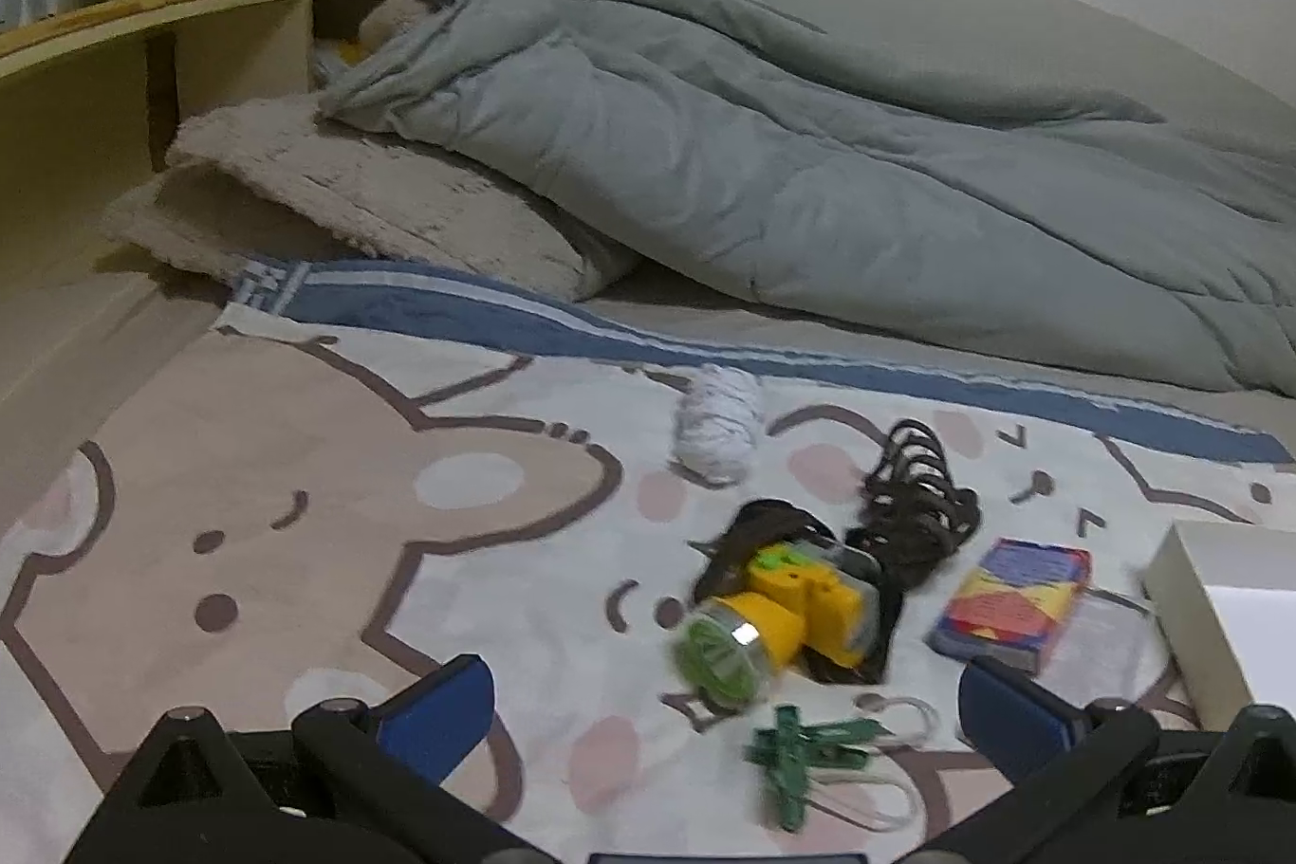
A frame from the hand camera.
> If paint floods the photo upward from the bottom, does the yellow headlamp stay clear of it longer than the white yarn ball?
no
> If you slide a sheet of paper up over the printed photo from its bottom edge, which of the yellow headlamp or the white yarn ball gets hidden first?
the yellow headlamp
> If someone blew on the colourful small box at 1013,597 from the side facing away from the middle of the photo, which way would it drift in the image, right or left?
left
